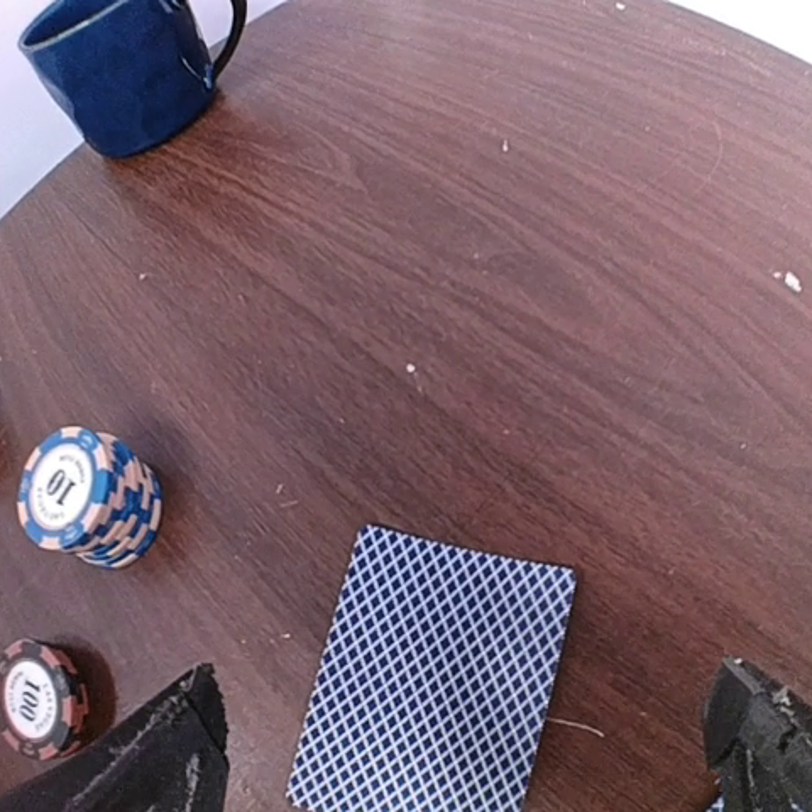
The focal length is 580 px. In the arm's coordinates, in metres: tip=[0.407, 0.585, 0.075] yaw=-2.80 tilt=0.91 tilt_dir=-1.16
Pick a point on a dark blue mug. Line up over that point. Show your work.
Dark blue mug: pixel (127, 68)
Spot straight below the gripper: (487, 700)
Gap right in the image ≈ -0.157 m
Gap up in the image ≈ 0.243 m
Image right, in the arm's axes = (cos(yaw), sin(yaw)) = (cos(-2.80), sin(-2.80)) = (-0.942, -0.335)
Image up, in the arm's axes = (-sin(yaw), cos(yaw)) = (0.335, -0.942)
Move = gap right · image right + gap up · image up = -0.157 · (-0.942, -0.335) + 0.243 · (0.335, -0.942) = (0.229, -0.176) m
Target = tip + move = (0.407, 0.585) + (0.229, -0.176) = (0.636, 0.409) m
Length of the move = √(0.229² + (-0.176)²) = 0.289 m
Lined up to begin with (within 0.02 m)? 0.289 ≥ 0.02, so no
